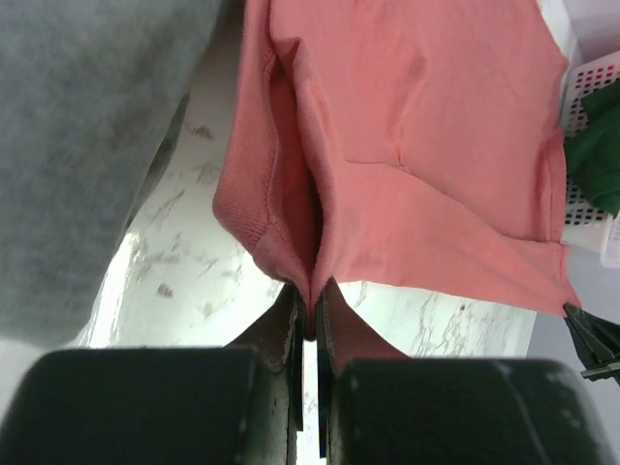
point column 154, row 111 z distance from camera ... 0.156 meters.
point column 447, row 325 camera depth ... 0.468 meters.
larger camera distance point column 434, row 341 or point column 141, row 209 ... Point column 434, row 341.
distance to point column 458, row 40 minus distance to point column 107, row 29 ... 0.243 meters.
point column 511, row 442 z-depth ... 0.029 meters.
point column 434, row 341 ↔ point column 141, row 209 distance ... 0.372 meters.
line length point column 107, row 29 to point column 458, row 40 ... 0.346 meters.
